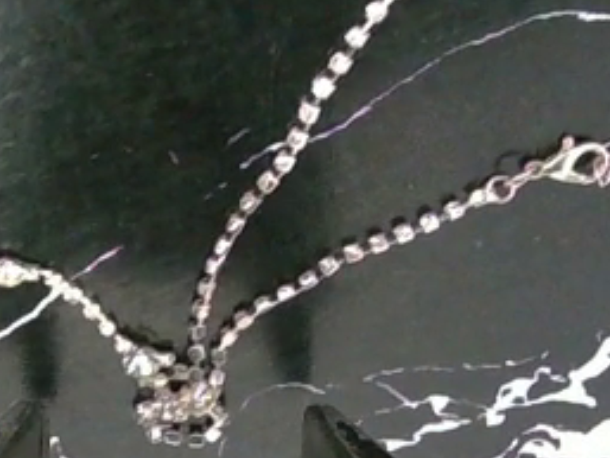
(1) Distance of pixel (464, 115) from the lens, in cm?
Solution: 13.7 centimetres
(2) Give the 3D distance separating pixel (464, 115) and pixel (573, 186). (Unit: cm)
Solution: 2.2 centimetres
(3) Determine the distance from pixel (525, 411) to pixel (442, 112). (Unit: cm)
Solution: 6.0 centimetres
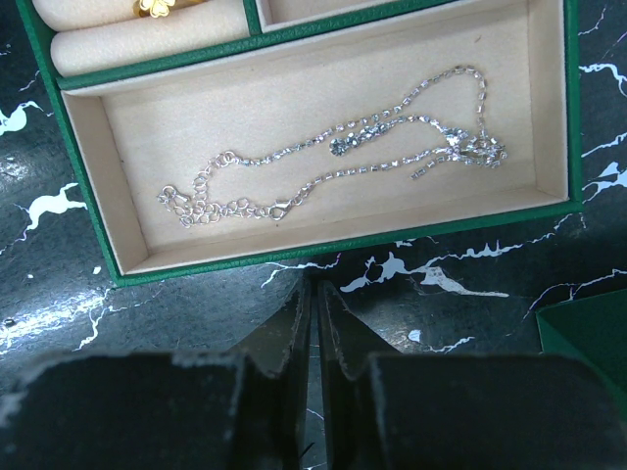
(4) Distance of pixel (300, 227) from the lens, in cm?
Solution: 14.2 centimetres
(5) Give the 3D distance separating pixel (350, 275) and pixel (337, 139). (Unit: cm)
Solution: 5.2 centimetres
(6) Determine the distance from pixel (237, 17) to pixel (452, 320). (Unit: cm)
Solution: 13.0 centimetres
